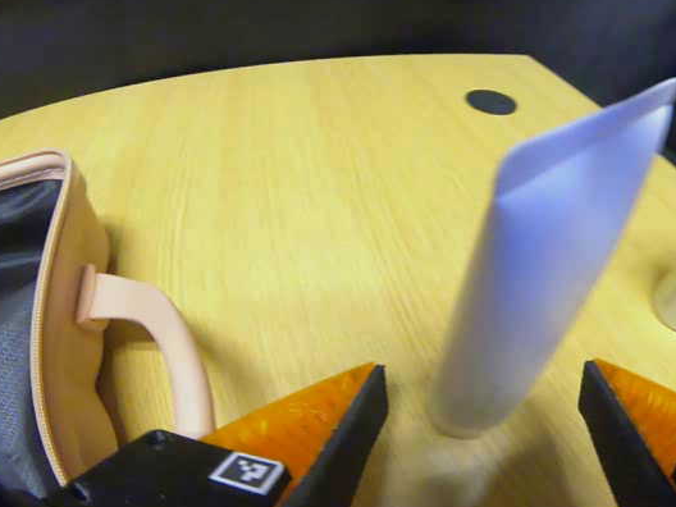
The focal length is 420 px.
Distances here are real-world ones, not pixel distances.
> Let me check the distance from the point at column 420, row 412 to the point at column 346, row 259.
10.2 cm
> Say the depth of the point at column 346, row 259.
23.1 cm
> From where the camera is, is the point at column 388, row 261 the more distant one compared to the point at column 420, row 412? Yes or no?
yes
